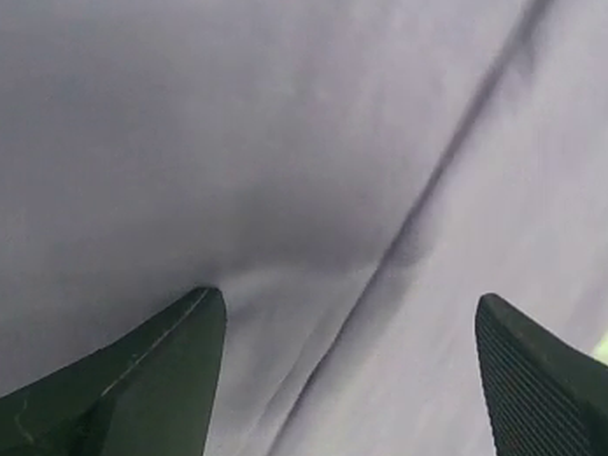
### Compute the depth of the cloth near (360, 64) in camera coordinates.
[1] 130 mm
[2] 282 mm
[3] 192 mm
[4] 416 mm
1

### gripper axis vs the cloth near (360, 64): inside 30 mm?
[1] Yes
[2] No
2

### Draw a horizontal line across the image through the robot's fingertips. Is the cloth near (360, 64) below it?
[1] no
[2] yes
1

